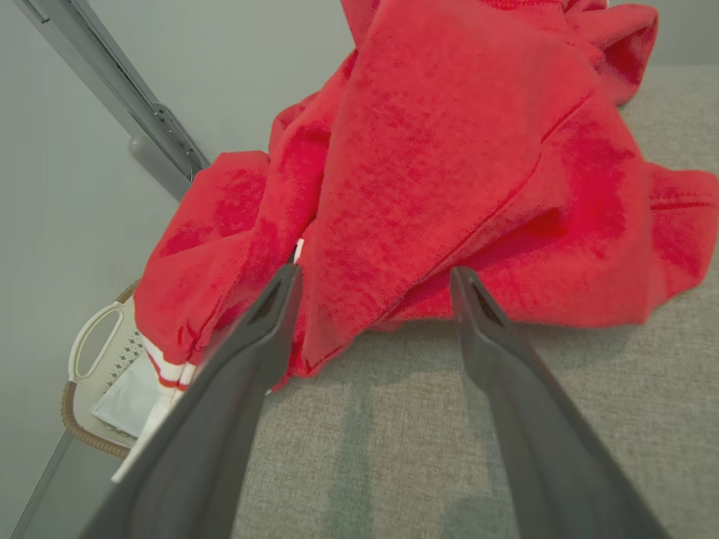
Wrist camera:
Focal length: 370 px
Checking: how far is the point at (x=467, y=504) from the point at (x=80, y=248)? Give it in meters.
0.580 meters
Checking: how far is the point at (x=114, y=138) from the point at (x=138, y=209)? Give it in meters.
0.112 meters
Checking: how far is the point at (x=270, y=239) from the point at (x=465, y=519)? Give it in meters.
0.126 meters
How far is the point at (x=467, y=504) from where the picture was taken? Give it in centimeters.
12.4 centimeters
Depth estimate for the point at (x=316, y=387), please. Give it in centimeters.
16.7 centimeters
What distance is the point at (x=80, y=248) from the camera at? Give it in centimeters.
50.4 centimeters
